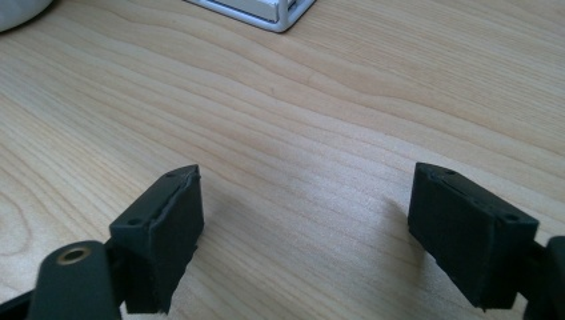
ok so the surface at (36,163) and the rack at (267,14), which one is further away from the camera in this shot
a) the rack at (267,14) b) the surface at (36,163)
a

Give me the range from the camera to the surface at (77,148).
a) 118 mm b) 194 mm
a

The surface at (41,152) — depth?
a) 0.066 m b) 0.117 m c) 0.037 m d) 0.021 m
b

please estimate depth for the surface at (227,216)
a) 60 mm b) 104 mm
b

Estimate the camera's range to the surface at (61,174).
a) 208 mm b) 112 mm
b

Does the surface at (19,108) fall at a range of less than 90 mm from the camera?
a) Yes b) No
b

